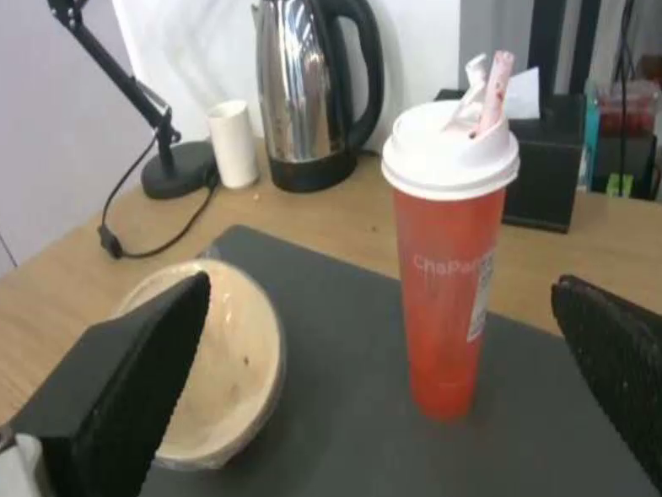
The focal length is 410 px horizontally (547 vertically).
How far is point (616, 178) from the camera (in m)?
0.940
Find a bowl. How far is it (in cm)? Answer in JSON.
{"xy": [234, 382], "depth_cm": 39.1}
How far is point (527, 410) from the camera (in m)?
0.352
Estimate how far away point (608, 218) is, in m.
0.522
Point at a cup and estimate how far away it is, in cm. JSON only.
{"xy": [450, 174], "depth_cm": 24.3}
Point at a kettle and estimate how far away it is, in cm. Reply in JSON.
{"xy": [315, 140], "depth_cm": 63.8}
